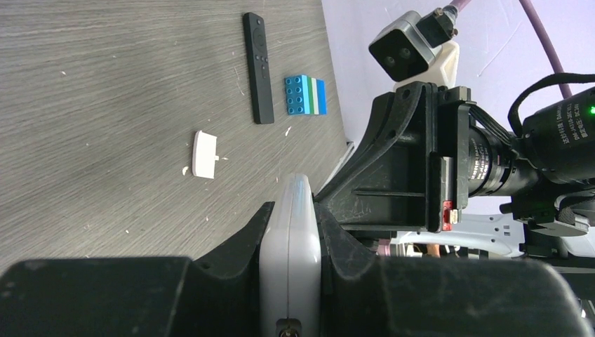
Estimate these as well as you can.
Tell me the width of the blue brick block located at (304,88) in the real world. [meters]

0.064 m.

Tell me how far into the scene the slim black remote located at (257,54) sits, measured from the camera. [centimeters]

41.6 cm.

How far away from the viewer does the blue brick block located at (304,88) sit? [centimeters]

50.2 cm.

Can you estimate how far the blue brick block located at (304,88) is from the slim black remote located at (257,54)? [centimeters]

11.2 cm.

